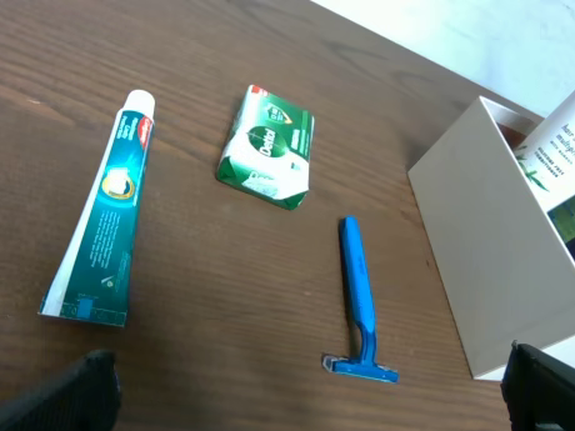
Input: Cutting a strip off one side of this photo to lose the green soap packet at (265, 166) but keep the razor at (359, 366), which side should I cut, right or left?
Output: left
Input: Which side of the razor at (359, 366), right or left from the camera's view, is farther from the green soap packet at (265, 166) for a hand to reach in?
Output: right
